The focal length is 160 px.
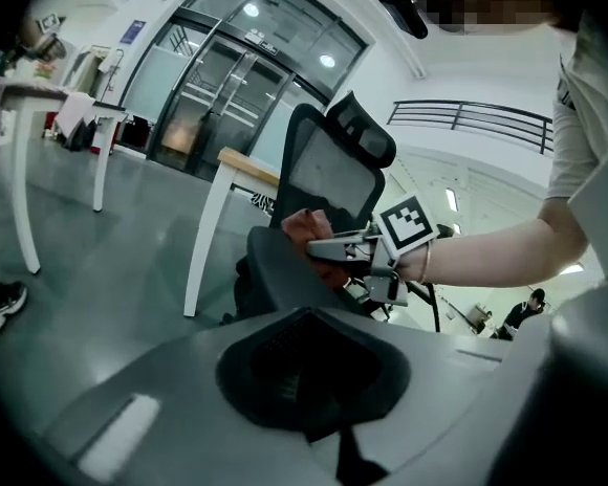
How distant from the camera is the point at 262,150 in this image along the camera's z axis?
2610 millimetres

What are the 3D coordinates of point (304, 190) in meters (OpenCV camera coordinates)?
(0.001, -0.156, 0.451)

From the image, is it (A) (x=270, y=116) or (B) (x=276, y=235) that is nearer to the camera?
(B) (x=276, y=235)

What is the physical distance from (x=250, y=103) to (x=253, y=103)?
0.054m

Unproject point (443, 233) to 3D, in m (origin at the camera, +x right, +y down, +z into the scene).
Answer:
(1.449, -0.081, 1.324)

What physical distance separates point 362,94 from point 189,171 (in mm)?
3663

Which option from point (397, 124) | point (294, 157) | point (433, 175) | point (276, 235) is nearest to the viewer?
point (276, 235)

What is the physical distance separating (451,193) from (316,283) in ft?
13.377

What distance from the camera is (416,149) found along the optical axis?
7.190ft

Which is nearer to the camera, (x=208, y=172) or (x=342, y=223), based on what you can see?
(x=342, y=223)

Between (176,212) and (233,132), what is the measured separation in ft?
6.065

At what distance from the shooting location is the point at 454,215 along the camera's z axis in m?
4.043

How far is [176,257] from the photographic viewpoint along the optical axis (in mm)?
894

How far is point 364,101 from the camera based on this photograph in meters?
2.442

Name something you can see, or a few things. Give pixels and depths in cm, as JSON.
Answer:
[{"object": "white table leg", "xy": [202, 244], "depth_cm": 49.6}, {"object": "cloth", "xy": [306, 228], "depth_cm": 27.6}]

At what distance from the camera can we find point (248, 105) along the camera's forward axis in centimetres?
206.1

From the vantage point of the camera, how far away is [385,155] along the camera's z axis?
1.769ft

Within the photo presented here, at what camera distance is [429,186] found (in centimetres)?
374.5
